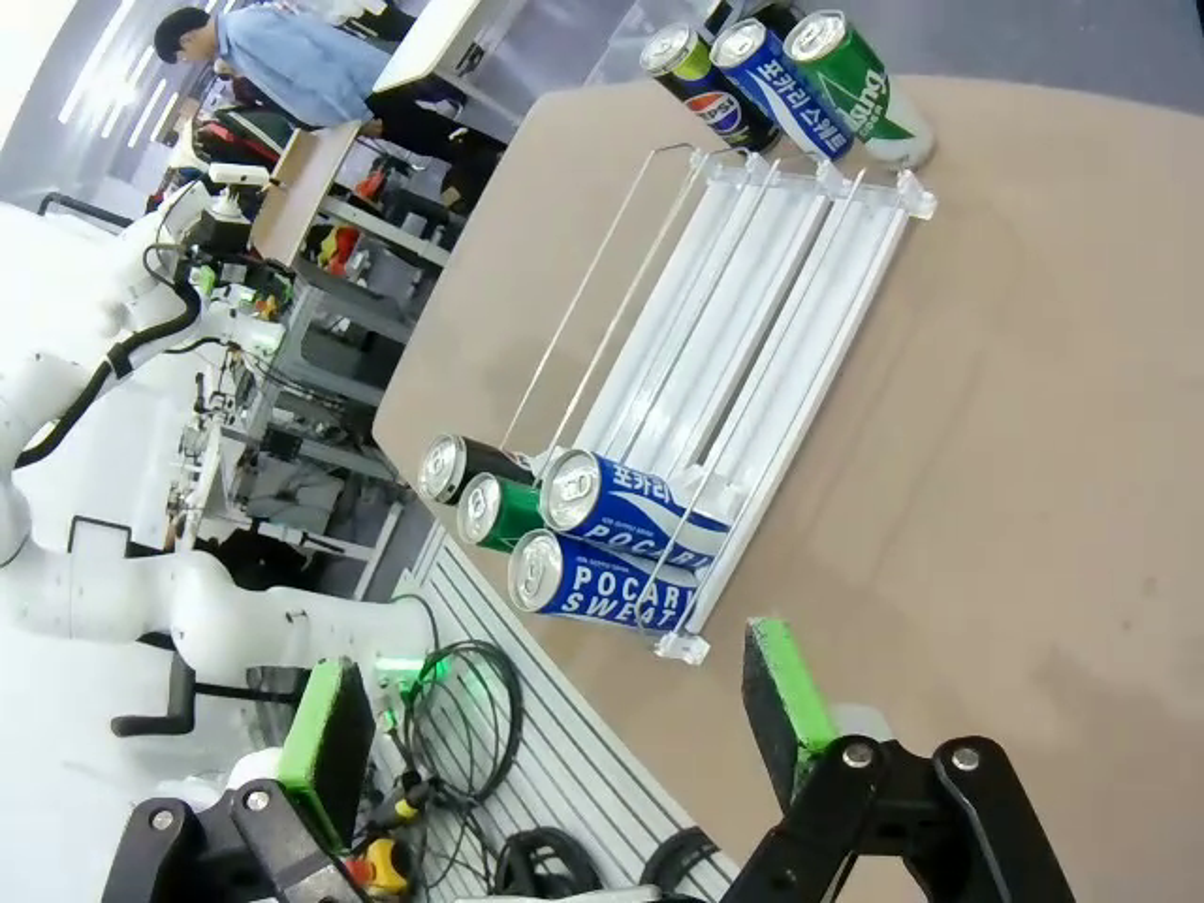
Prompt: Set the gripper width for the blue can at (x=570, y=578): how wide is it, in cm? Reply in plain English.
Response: The true width of the blue can at (x=570, y=578) is 4.5cm.

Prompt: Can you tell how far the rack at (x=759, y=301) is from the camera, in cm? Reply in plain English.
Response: The depth of the rack at (x=759, y=301) is 51.7cm.

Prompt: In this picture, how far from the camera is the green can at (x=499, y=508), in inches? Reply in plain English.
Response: The depth of the green can at (x=499, y=508) is 18.1in.

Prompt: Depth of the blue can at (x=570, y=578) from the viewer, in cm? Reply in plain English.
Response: The blue can at (x=570, y=578) appears at a camera distance of 40.4cm.

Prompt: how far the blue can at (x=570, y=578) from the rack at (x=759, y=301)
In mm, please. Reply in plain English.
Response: The distance of the blue can at (x=570, y=578) from the rack at (x=759, y=301) is about 266mm.

